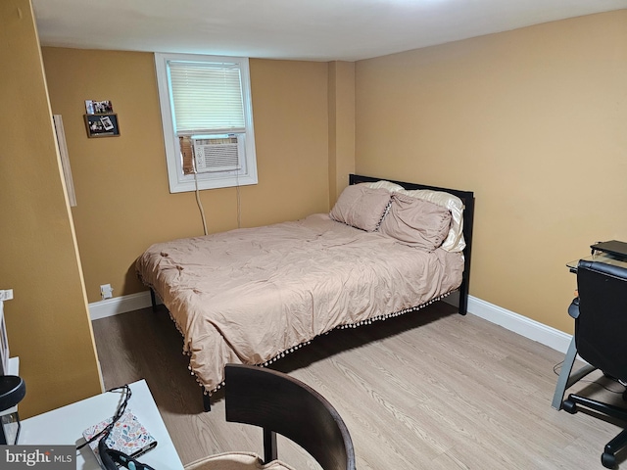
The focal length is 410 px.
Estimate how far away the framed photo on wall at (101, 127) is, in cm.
322.7
